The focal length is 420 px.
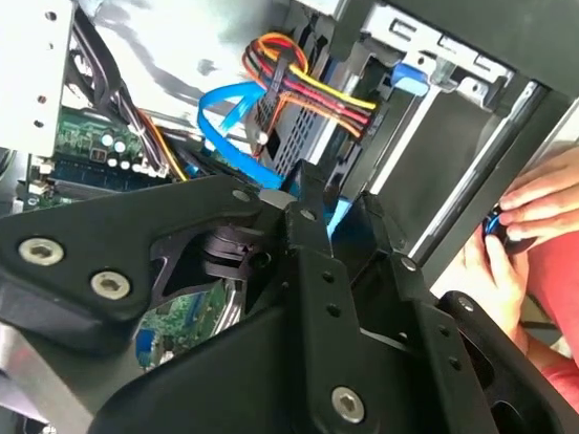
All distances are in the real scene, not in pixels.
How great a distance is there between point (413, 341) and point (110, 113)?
0.226 meters

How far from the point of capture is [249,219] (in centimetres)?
10.5

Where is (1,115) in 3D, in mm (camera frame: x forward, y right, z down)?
(157, -107, -37)

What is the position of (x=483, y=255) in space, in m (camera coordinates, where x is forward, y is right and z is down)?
(0.475, 0.225, 0.045)

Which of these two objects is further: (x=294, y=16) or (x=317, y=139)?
(x=294, y=16)

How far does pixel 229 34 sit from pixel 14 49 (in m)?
0.191

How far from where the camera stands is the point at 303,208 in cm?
12.0

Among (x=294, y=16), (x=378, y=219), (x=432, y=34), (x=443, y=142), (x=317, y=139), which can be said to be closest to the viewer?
(x=378, y=219)

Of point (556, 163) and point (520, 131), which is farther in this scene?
point (556, 163)

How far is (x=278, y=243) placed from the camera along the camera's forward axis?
0.362 feet

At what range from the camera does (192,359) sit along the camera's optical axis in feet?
0.219

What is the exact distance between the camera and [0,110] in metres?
0.156

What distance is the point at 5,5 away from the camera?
0.138m

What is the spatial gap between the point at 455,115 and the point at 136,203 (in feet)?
0.741

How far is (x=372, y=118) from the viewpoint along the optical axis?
19.4 cm

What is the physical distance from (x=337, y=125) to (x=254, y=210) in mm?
118

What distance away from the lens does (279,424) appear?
0.205 ft

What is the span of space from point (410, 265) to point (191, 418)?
0.084 m

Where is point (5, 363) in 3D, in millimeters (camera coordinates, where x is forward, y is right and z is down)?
(69, -46, 24)

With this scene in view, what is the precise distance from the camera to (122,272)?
7.1 cm

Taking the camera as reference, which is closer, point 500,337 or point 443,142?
point 500,337

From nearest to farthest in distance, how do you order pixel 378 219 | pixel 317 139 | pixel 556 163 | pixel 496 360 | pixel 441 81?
pixel 496 360
pixel 378 219
pixel 441 81
pixel 317 139
pixel 556 163

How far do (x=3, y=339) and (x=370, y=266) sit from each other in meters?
0.091
